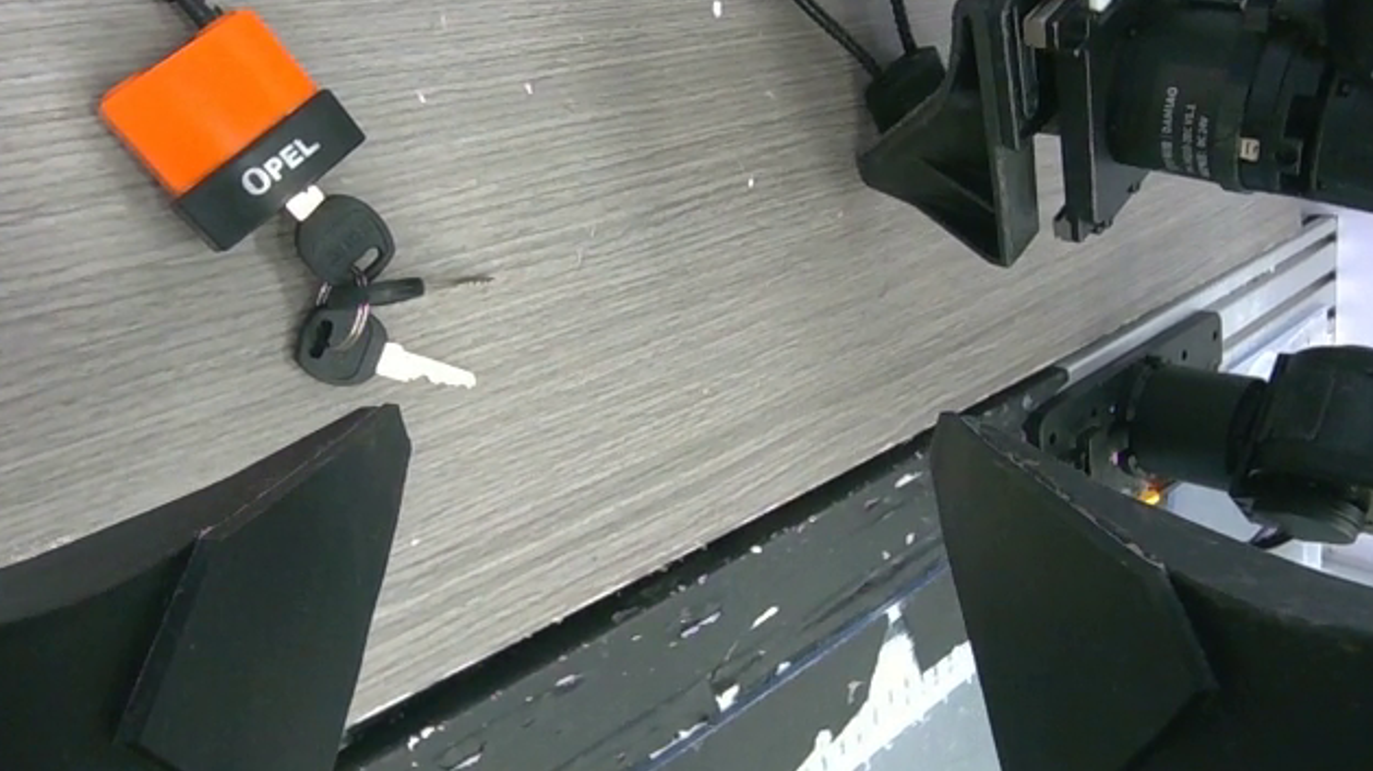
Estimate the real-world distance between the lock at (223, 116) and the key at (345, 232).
4.0 cm
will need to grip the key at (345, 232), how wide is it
2.4 cm
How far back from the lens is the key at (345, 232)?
24.2 cm
